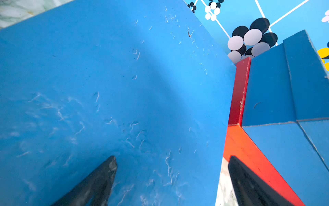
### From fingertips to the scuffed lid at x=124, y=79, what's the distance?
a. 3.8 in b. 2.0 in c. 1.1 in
a.

